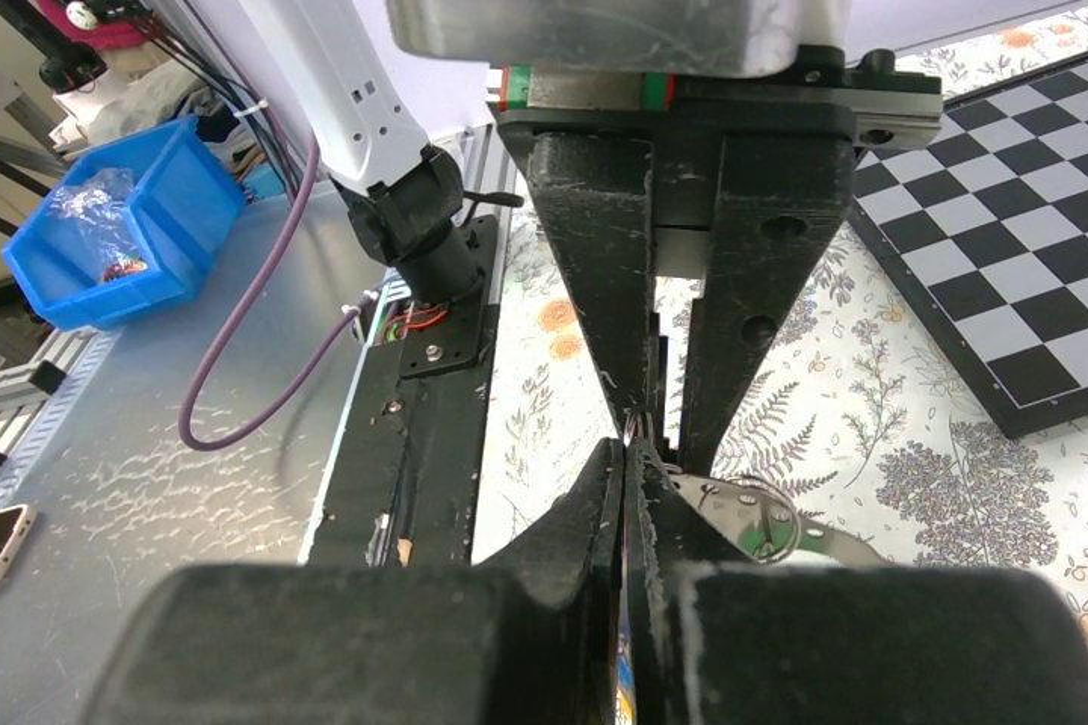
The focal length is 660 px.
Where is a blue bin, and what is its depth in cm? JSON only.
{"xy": [183, 204], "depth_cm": 73.1}
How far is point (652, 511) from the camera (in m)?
0.10
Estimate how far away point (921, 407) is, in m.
0.40
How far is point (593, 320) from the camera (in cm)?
14.3
